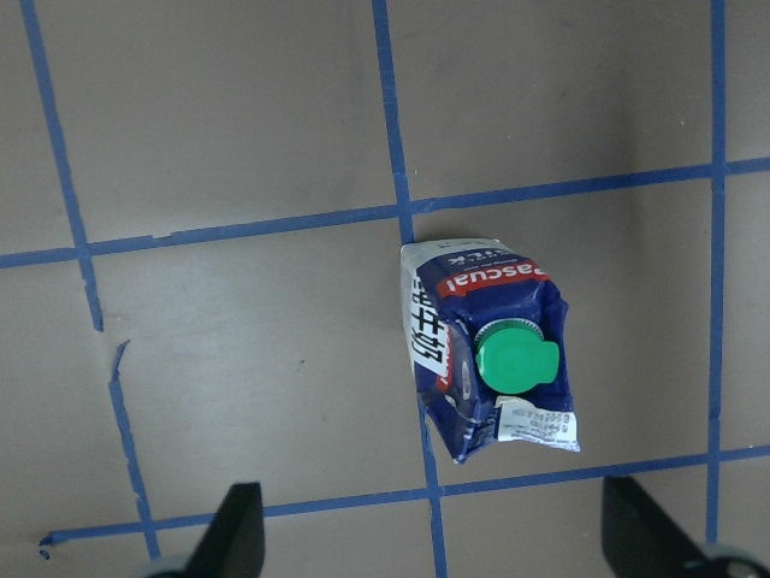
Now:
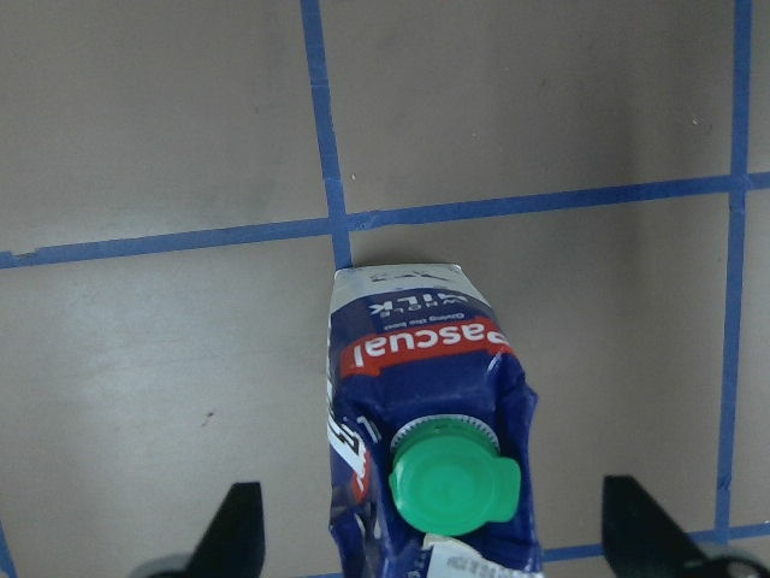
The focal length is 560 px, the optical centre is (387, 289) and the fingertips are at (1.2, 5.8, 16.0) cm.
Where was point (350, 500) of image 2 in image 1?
[436, 393]
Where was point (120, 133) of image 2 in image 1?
[236, 142]
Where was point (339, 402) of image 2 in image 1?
[444, 311]
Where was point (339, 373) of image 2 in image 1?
[439, 296]
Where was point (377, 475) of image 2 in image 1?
[469, 354]
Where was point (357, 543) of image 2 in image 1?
[450, 410]
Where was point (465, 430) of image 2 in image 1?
[523, 326]
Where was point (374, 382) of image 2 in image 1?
[463, 299]
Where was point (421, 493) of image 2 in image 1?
[496, 365]
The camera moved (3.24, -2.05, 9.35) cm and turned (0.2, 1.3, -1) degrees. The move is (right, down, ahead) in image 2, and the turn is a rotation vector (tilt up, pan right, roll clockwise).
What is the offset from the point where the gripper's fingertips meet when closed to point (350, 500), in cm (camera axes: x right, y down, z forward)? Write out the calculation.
Match in image 1: (436, 393)
Lens distortion: small
With the camera's turn undone = (436, 393) rotated by (-0.2, -1.3, 1) degrees = (421, 396)
Parallax in y = 396 − 500 = -104 px
Pixels from centre = 396 − 289 = 107 px
Depth = (focal length × move down − pixels from centre × move ahead) ÷ parallax = (560 × (-2.05) − 107 × 9.35) ÷ (-104) = (-1148 − 1000.45) ÷ (-104) = -2148.45 ÷ (-104) = 20.7 cm
Right of the camera = (x − centre x) × depth ÷ focal length = (350 − 387) × 20.7 ÷ 560 = -1.4 cm
Down from the camera = (y − centre y) × depth ÷ focal length = (500 − 289) × 20.7 ÷ 560 = 7.8 cm
From the fingertips = (right, down, depth) − fingertips = (-1.4, 7.8, 20.7) − (1.2, 5.8, 16.0) = (-2.6, 2.0, 4.7) cm
If I closed now, would that point be between the fingertips? no
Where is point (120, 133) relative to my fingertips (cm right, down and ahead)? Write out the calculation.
Match in image 1: (236, 142)
Lens distortion: small
With the camera's turn undone = (236, 142) rotated by (-0.2, -1.3, 1) degrees = (225, 140)
Parallax in x = 225 − 120 = 105 px
Pixels from centre = 225 − 387 = -162 px
Depth = (focal length × move right − pixels from centre × move ahead) ÷ parallax = (560 × 3.24 − (-162) × 9.35) ÷ 105 = (1814.4 − (-1514.7)) ÷ 105 = 3329.1 ÷ 105 = 31.7 cm
Right of the camera = (x − centre x) × depth ÷ focal length = (120 − 387) × 31.7 ÷ 560 = -15.1 cm
Down from the camera = (y − centre y) × depth ÷ focal length = (133 − 289) × 31.7 ÷ 560 = -8.8 cm
From the fingertips = (right, down, depth) − fingertips = (-15.1, -8.8, 31.7) − (1.2, 5.8, 16.0) = (-16.3, -14.6, 15.7) cm
If I closed now, would that point be between the fingertips? no
